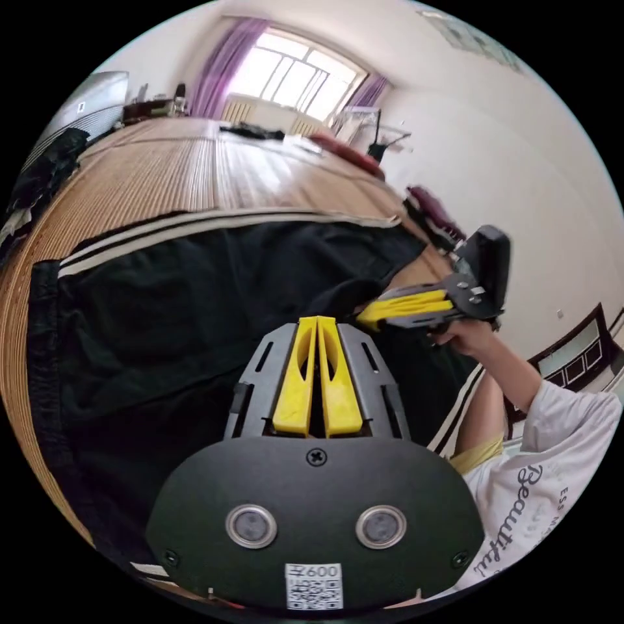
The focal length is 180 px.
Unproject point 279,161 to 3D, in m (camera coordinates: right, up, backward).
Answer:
(-0.184, 0.789, -0.725)

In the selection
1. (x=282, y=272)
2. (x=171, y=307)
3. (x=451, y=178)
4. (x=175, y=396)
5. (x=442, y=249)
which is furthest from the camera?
(x=451, y=178)

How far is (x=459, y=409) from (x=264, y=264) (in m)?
0.591

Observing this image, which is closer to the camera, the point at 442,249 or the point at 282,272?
the point at 282,272

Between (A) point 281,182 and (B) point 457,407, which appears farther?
(A) point 281,182

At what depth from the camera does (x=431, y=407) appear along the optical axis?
1.062 ft

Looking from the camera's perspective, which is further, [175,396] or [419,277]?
[419,277]

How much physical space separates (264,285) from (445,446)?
1.656ft

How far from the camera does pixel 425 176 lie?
2882 millimetres

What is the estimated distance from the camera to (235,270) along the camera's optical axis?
291 mm

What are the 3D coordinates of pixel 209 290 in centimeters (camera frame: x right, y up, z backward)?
(-16.2, 4.2, -25.1)

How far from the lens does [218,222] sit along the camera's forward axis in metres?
0.333

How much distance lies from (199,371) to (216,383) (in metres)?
0.029

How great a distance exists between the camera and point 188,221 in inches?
11.76

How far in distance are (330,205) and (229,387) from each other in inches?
28.25

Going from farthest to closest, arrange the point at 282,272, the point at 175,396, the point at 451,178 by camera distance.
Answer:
the point at 451,178 → the point at 282,272 → the point at 175,396

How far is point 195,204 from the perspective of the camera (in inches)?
13.17

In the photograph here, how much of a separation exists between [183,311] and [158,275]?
7.7 cm

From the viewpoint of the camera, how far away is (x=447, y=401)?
36.1 centimetres

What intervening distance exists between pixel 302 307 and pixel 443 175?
14.971ft

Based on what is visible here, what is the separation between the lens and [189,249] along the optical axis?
0.265m

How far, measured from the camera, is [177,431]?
136 mm

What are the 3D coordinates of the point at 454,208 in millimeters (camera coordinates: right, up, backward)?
(2765, 2187, -2681)
